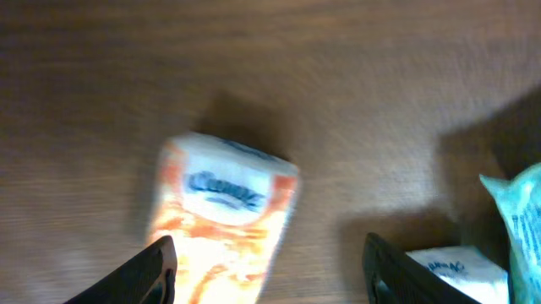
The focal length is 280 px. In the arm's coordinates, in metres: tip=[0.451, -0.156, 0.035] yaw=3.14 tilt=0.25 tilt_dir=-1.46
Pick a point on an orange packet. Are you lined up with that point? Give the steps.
Orange packet: pixel (228, 186)
Where the gripper would land: (272, 203)
Gap right in the image ≈ -0.016 m
Gap up in the image ≈ 0.018 m
Image right, in the arm's axes = (cos(yaw), sin(yaw)) = (cos(3.14), sin(3.14)) = (-1.000, 0.002)
Image up, in the arm's axes = (-sin(yaw), cos(yaw)) = (-0.002, -1.000)
Move = gap right × image right + gap up × image up = -0.016 × (-1.000, 0.002) + 0.018 × (-0.002, -1.000) = (0.016, -0.018) m
Target = tip + move = (0.451, -0.156) + (0.016, -0.018) = (0.467, -0.174) m
Distance to move = √(0.016² + (-0.018)²) = 0.024 m
Lined up (within 0.02 m)? 0.024 ≥ 0.02, so no
